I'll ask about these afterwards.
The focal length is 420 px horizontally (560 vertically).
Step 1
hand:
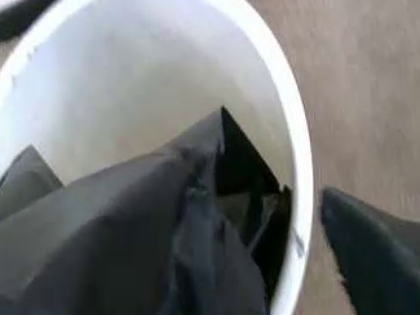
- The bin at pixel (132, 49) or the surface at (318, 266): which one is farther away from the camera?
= surface at (318, 266)
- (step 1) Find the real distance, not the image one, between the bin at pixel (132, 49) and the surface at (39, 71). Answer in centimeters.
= 8.0
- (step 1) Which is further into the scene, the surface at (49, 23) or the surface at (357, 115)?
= surface at (357, 115)
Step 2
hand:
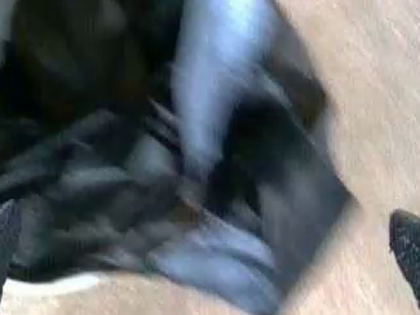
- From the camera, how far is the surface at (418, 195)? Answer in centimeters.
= 44.5
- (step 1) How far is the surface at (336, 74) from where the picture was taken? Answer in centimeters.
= 54.5
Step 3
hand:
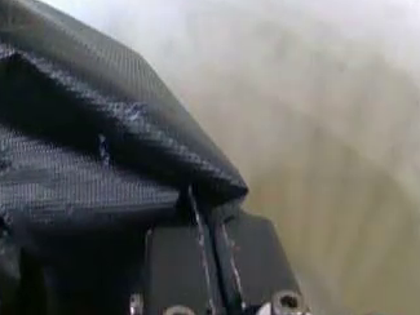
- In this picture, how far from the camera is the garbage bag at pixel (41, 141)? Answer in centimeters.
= 13.4
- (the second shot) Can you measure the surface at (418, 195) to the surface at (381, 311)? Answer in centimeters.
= 9.4
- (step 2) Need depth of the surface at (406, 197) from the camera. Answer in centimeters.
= 44.7
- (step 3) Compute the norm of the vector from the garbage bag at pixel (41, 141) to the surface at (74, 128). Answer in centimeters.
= 1.3
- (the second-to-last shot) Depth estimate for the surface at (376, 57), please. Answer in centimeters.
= 48.4
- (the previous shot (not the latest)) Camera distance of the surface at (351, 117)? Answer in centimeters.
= 47.6
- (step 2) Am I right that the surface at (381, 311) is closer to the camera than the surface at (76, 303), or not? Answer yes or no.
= yes
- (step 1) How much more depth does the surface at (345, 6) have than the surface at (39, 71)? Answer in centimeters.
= 22.0
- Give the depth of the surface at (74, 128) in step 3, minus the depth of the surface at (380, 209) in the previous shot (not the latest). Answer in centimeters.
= -31.8
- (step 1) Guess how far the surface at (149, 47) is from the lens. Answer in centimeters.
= 36.3
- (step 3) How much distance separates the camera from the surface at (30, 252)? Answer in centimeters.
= 13.5
